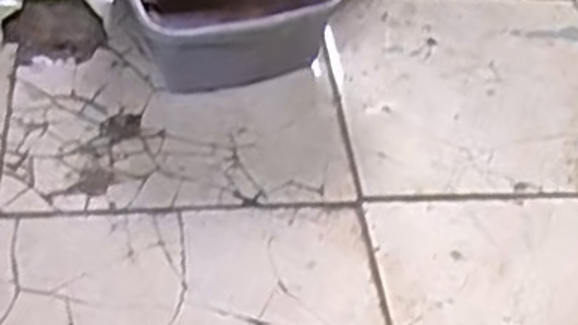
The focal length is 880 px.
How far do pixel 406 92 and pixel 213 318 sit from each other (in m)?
0.43

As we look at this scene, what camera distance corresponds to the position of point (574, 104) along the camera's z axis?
3.797 feet

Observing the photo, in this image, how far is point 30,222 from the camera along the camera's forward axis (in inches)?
37.58

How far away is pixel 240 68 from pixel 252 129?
0.08 meters

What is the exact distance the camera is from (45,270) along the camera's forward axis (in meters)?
0.90

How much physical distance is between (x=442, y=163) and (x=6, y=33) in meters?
0.60

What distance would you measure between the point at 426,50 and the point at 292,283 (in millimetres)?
444

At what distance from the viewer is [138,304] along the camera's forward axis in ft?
2.89

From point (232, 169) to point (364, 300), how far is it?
0.23 m

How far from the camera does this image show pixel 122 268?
910 mm

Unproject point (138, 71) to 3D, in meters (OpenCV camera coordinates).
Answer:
(-0.192, -0.116, 1.130)

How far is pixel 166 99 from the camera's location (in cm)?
109.1

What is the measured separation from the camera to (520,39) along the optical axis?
124.8 centimetres

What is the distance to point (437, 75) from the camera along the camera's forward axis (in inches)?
46.21

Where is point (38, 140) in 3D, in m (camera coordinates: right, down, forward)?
(-0.294, -0.026, 1.037)

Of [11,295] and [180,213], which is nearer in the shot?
[11,295]

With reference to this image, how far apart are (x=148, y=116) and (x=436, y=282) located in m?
0.41

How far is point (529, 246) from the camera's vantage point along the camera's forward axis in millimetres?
976

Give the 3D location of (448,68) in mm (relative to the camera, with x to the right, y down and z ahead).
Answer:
(215, -127, 1188)
